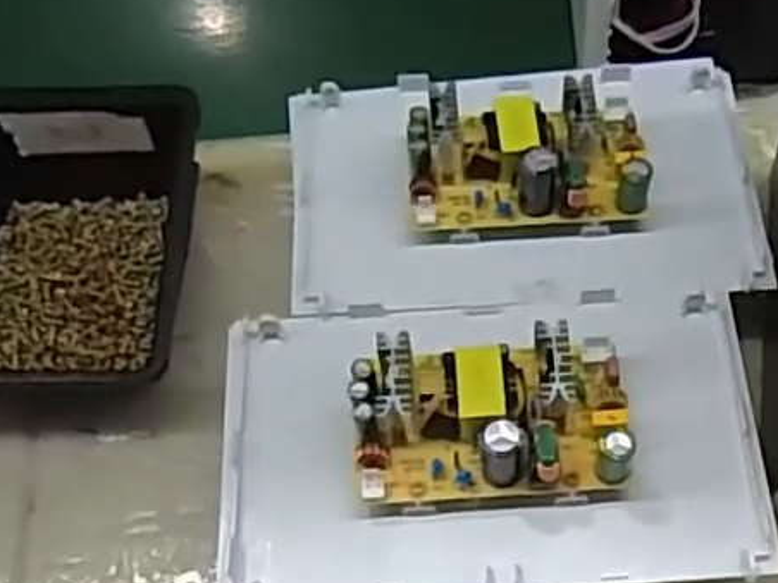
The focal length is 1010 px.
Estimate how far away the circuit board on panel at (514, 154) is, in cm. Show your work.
Edge pixels: (407, 164), (645, 146)
Physical size ≈ 10.1 cm
Apparent size = sqrt((645 - 407)^2 + (164 - 146)^2) = 239 px
Depth = focal length * physical size / apparent size = 1010 * 10.1 / 239 = 42.7 cm
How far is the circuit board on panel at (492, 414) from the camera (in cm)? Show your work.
Edge pixels: (353, 426), (628, 403)
Physical size ≈ 10.0 cm
Apparent size = sqrt((628 - 353)^2 + (426 - 403)^2) = 276 px
Depth = focal length * physical size / apparent size = 1010 * 10.0 / 276 = 36.6 cm
